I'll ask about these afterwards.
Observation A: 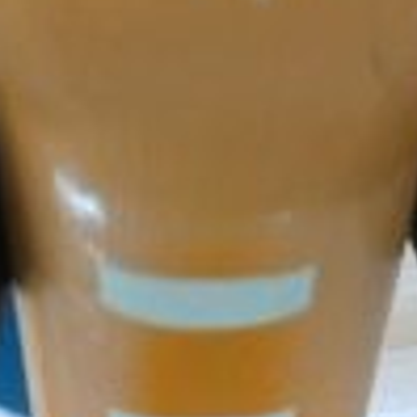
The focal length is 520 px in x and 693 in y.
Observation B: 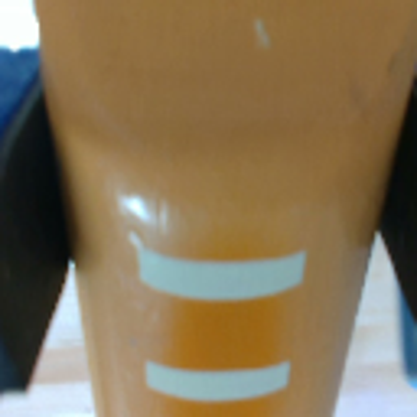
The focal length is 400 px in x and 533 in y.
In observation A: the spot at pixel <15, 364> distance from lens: 258 mm
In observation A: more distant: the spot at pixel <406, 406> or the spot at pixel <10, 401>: The spot at pixel <406, 406>
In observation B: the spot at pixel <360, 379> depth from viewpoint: 365 mm
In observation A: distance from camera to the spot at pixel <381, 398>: 402 mm
